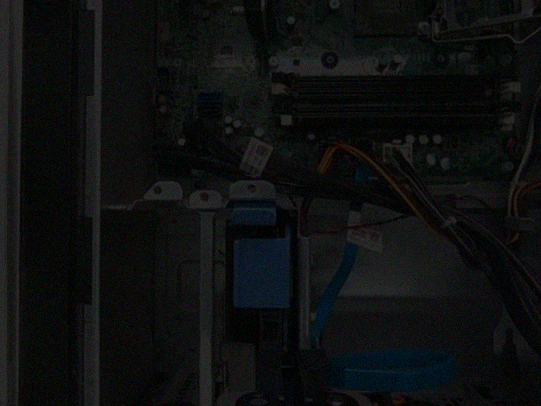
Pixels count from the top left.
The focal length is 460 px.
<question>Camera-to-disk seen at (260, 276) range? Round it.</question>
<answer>around 7 in</answer>
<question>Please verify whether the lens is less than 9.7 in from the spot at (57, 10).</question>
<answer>yep</answer>
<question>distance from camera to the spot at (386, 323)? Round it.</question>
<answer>around 13 in</answer>
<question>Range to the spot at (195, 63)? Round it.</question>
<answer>around 13 in</answer>
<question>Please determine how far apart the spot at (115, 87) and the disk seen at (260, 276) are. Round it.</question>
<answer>around 5 in</answer>
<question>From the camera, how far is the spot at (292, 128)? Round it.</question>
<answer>around 12 in</answer>
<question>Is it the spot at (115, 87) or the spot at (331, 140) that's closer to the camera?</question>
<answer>the spot at (115, 87)</answer>
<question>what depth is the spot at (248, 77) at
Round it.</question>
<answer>around 12 in</answer>
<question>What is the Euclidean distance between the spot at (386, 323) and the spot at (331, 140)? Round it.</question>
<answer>around 5 in</answer>
